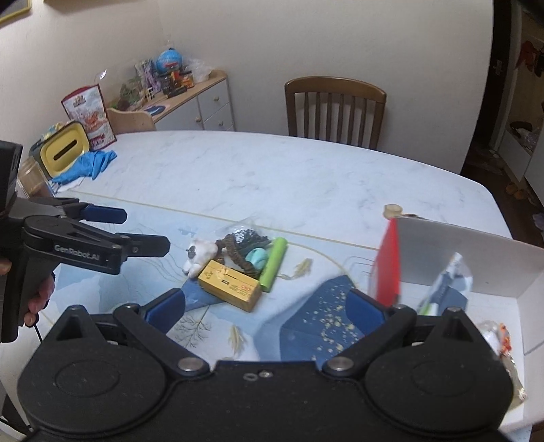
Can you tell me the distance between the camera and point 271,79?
1.070 meters

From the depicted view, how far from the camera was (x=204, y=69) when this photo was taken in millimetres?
1028

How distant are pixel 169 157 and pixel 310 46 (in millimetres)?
838

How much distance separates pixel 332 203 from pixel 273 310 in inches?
8.41

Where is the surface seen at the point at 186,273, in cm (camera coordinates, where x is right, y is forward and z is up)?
(-11.3, 34.0, -5.8)

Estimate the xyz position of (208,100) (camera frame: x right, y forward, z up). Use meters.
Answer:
(-0.263, 1.012, 0.593)

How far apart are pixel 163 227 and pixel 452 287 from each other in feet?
1.418

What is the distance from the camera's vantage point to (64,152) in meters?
0.568

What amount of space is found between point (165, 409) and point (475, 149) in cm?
307.4

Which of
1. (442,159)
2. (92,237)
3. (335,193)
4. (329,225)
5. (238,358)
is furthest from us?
(442,159)

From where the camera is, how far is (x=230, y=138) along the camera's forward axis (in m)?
0.610

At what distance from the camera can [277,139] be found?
58.7cm

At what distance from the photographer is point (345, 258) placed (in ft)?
1.114

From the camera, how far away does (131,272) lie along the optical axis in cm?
34.8

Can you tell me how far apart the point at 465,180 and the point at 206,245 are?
0.570m

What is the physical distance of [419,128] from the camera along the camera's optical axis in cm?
99.9

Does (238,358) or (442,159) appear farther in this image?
(442,159)

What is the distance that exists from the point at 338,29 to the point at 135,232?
43.17 inches

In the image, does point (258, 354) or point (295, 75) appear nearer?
point (258, 354)

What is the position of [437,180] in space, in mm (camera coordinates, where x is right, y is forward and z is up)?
(366, 448, 111)

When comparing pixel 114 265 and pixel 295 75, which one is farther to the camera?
pixel 295 75

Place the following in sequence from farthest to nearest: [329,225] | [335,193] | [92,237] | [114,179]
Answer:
1. [114,179]
2. [335,193]
3. [329,225]
4. [92,237]

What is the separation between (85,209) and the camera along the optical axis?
0.733ft
